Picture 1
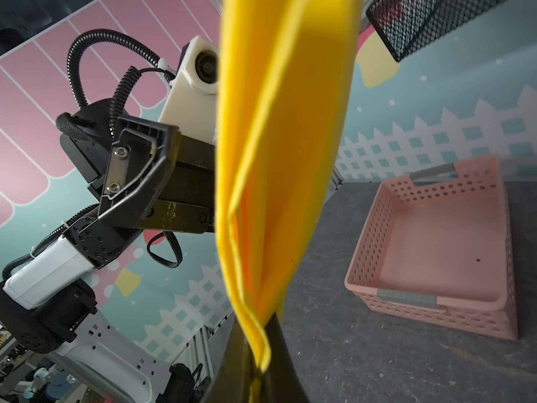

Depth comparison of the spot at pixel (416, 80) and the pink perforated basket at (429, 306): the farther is the spot at pixel (416, 80).
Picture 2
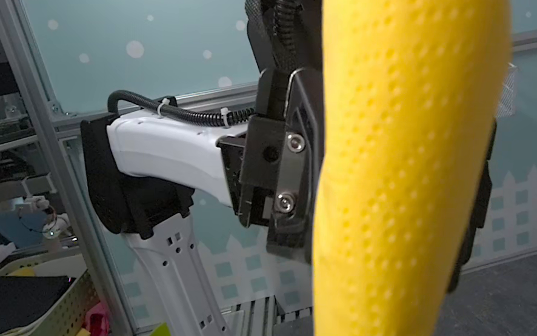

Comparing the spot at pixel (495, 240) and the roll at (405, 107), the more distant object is the spot at pixel (495, 240).
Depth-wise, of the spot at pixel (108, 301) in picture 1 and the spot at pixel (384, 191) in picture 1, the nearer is the spot at pixel (384, 191) in picture 1.
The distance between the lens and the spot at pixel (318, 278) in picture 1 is 60.5 centimetres.
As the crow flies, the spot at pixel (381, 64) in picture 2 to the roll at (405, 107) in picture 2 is 0.6 centimetres.
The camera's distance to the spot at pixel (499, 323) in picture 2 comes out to 64.4 centimetres.
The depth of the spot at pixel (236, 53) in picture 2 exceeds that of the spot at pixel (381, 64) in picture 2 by 71.1 centimetres.
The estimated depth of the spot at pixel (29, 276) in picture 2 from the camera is 100.9 centimetres.
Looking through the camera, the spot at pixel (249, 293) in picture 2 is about 90.4 centimetres away.
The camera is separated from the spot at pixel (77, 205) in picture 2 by 83.6 centimetres.
